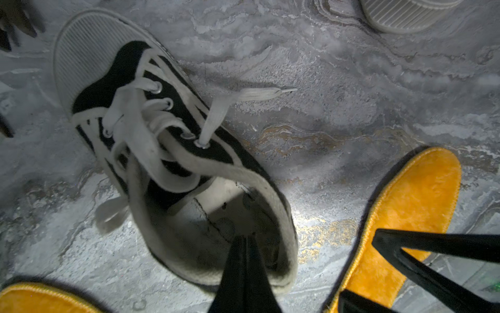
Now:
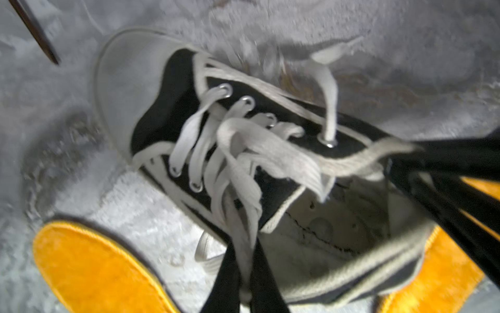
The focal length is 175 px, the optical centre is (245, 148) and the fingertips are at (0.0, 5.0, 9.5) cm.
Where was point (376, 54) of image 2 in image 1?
[299, 109]
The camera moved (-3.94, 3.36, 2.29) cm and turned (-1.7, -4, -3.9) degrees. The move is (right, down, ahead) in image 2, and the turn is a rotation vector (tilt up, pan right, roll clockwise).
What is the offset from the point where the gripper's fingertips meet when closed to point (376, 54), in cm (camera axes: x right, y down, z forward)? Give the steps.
Match in image 1: (299, 109)
Lens distortion: small
With the camera's turn undone = (299, 109) rotated by (1.7, 4, 3.9) degrees = (316, 107)
Parallax in x = 316 - 376 = -60 px
Pixels from centre = 316 - 245 = 71 px
Depth = (focal length * move right - pixels from centre * move ahead) / parallax = (175 * (-3.94) - 71 * 2.29) / (-60) = (-689.5 - 162.59) / (-60) = -852.09 / (-60) = 14.2 cm
Right of the camera: about 10.6 cm
Down from the camera: about -7.1 cm
Offset = (right, down, depth) - fingertips = (10.6, -7.1, 14.2) - (0.0, 5.0, 9.5) = (10.6, -12.1, 4.7) cm
Would closing now pinch that exact spot? no
